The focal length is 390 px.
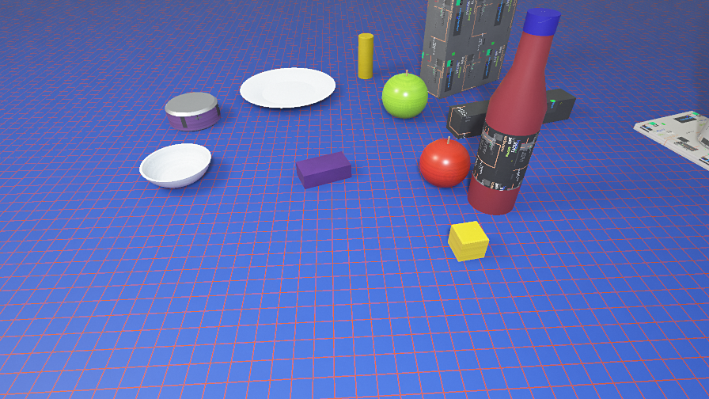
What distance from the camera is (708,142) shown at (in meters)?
0.59

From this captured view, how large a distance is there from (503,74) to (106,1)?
1.30 m

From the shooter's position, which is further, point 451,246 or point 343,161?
point 343,161

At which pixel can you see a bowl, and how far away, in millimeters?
(176,165), 573 millimeters

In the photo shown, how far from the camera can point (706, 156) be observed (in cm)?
57.9

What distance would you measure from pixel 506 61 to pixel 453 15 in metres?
0.30

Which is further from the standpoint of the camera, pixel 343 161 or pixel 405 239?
pixel 343 161

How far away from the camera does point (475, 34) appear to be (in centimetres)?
70.5

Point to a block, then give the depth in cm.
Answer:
[324,169], 53.5 cm

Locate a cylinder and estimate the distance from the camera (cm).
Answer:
(365, 55), 78.6 cm

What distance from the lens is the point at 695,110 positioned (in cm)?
71.0

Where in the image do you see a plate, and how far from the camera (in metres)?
[287, 87], 0.780 metres

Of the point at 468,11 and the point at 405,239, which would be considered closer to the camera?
the point at 405,239

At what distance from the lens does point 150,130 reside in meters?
0.66

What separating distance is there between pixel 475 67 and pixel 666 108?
0.35m

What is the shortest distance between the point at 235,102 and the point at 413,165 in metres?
0.37

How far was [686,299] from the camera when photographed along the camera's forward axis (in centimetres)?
39.9

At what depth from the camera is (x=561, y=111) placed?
668 mm

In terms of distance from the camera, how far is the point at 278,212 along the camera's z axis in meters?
0.50

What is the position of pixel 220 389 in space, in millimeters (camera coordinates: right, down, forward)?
(-113, 159, 331)

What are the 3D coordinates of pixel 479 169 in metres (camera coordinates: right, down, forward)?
(0.151, -0.037, 0.476)
